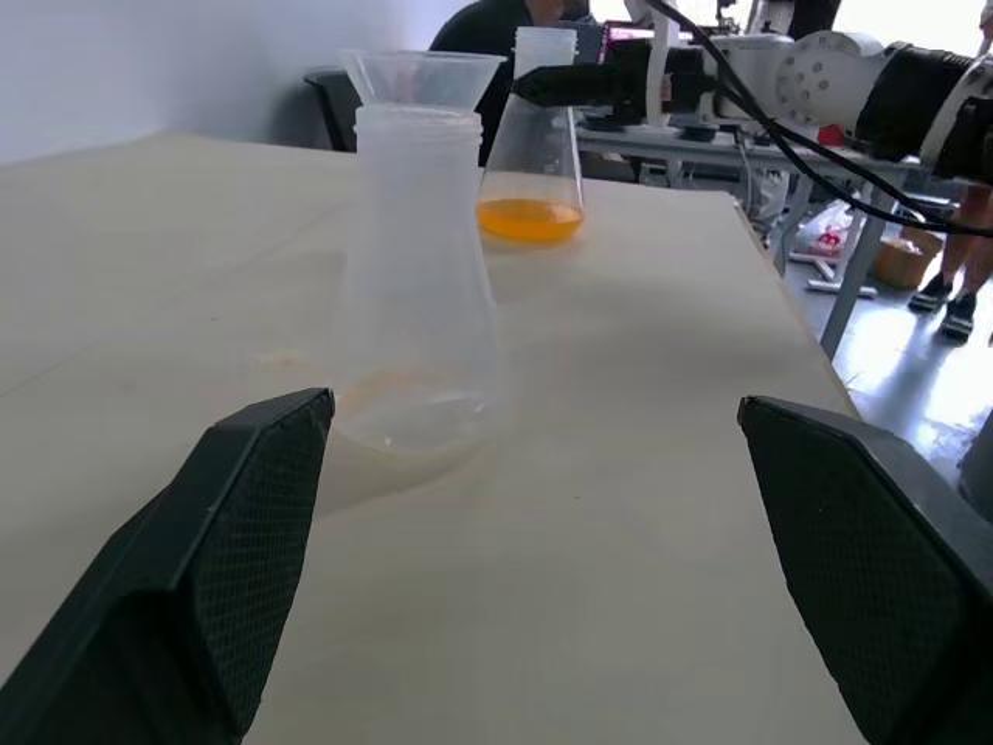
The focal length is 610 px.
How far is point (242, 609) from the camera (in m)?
0.066
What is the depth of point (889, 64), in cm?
33.9
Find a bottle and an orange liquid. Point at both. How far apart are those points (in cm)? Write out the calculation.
Bottle: pixel (532, 179), depth ≈ 45.1 cm
Orange liquid: pixel (536, 221), depth ≈ 46.9 cm
Difference in the image plane ≈ 2.7 cm
Depth difference = 46.9 - 45.1 = 1.8 cm
Distance = √(difference in the image plane² + depth difference²) = √(2.7² + 1.8²) = 3.2 cm
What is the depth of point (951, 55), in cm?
33.2
